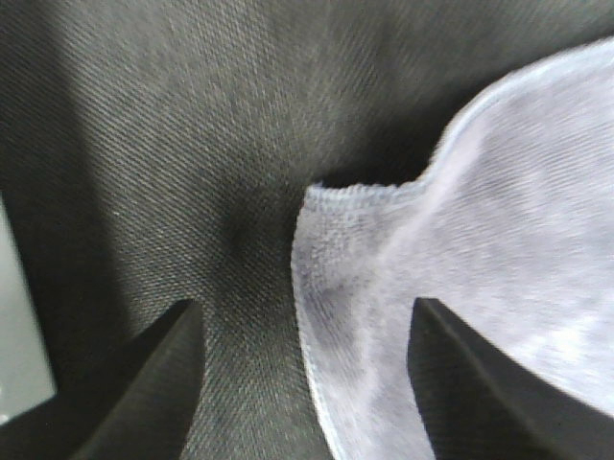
**Estimate the distance from the camera to the surface at <470, 308>.**
151 mm.

**What's the distance between the surface at <265, 73> and the surface at <400, 394>?**
112 mm.

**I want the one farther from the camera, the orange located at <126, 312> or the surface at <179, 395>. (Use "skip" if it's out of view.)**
skip

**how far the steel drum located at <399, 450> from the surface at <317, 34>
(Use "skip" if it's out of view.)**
skip

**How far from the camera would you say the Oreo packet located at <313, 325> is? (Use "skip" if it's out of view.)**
skip

